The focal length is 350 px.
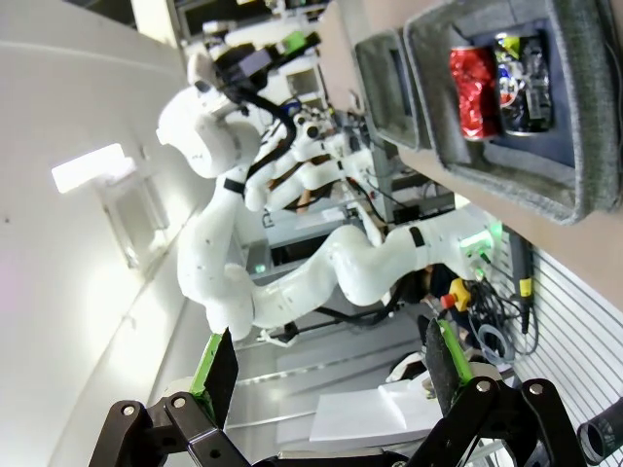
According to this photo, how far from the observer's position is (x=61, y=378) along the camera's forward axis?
4.684 feet

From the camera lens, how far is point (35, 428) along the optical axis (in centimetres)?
112.5

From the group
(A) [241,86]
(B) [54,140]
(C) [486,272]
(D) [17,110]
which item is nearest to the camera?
(A) [241,86]

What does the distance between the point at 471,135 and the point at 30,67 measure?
2437mm

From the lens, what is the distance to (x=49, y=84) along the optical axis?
1.73 metres

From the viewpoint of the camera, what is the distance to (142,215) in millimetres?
2747

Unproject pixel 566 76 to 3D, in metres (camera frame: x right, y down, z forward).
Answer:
(0.185, -0.119, 0.188)

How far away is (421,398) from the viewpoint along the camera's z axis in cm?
98.1

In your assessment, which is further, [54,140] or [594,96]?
[54,140]

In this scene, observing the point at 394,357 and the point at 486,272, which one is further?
the point at 394,357

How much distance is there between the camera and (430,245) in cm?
80.9

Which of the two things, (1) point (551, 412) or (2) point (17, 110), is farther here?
(2) point (17, 110)

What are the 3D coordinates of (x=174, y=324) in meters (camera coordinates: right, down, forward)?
(-1.135, 0.700, 2.830)

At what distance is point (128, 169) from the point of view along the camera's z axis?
2651mm

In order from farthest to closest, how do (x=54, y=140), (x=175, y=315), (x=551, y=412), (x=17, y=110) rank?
(x=175, y=315)
(x=54, y=140)
(x=17, y=110)
(x=551, y=412)

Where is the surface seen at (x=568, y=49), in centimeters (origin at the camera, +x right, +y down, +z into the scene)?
(18.3, -13.6, 17.6)

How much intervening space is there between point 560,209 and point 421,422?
77.7cm

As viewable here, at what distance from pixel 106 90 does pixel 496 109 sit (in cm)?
306.9

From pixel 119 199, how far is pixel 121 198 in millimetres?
39

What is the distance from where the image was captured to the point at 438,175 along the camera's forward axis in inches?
27.61

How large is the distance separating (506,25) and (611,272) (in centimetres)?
29.3

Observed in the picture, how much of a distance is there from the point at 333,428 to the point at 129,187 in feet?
8.22

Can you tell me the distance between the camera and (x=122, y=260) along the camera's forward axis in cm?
230.7
